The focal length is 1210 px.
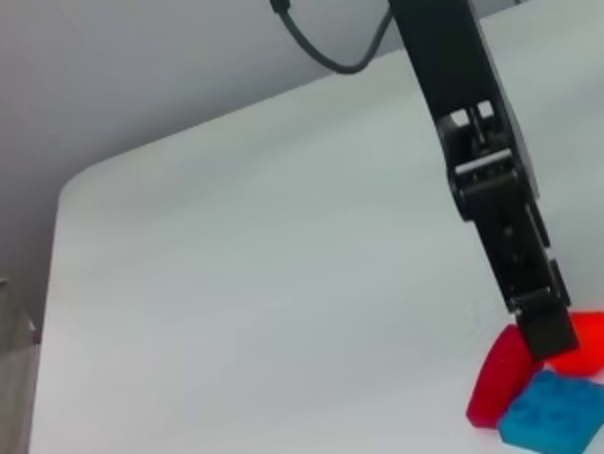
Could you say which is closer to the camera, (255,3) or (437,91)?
(437,91)

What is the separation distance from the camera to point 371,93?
0.737m

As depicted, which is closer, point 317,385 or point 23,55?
point 317,385

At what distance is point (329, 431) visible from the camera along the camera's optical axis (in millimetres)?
487

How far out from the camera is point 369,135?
0.690m

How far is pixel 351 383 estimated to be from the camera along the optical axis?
0.506 meters

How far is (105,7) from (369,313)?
1.063 feet

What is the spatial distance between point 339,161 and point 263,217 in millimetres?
56

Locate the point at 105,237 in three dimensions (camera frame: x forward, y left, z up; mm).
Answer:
(700, 110, -5)

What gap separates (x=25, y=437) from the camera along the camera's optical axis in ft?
5.474

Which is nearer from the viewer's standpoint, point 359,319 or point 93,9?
point 359,319

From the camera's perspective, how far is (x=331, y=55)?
2.642 feet

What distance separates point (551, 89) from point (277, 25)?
0.209 m

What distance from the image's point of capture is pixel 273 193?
2.199ft

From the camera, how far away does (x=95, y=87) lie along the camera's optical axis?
788mm

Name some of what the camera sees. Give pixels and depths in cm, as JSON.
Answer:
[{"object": "red block", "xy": [599, 341], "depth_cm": 45.0}]

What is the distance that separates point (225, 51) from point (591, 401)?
427mm

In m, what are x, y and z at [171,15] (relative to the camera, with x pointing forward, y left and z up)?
(0.775, 0.083, 0.135)
